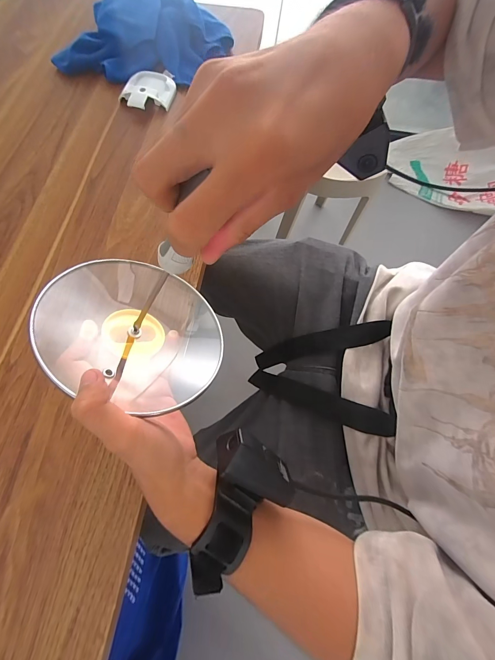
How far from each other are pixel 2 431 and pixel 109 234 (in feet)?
0.737

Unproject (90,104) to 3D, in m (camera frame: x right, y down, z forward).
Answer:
(-0.232, -0.333, 0.360)

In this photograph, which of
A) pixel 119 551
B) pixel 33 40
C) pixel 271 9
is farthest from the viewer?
pixel 271 9

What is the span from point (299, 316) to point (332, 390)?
4.78 inches

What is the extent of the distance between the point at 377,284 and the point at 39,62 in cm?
65.4

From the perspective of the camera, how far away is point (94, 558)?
0.260 meters

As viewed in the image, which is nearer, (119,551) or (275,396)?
(119,551)

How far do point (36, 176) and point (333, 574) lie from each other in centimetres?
51.4

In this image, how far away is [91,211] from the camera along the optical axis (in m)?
0.323

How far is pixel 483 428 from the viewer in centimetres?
26.4

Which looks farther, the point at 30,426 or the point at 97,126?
the point at 97,126

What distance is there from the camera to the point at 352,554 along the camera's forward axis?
0.290 m

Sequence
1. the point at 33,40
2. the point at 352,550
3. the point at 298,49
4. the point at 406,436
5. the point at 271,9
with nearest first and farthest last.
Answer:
the point at 298,49, the point at 352,550, the point at 406,436, the point at 33,40, the point at 271,9

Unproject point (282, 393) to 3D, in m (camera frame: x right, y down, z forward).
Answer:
(0.049, 0.091, 0.502)

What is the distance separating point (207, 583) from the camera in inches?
9.18

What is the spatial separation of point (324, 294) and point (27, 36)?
66.5cm

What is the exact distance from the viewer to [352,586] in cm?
26.7

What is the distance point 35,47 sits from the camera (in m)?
0.385

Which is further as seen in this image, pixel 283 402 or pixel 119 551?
pixel 283 402

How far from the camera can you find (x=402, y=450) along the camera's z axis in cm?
35.1

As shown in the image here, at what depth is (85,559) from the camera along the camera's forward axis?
259 mm

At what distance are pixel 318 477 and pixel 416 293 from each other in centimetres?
27.1

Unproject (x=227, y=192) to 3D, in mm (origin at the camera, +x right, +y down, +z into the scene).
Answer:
(-9, -56, 109)
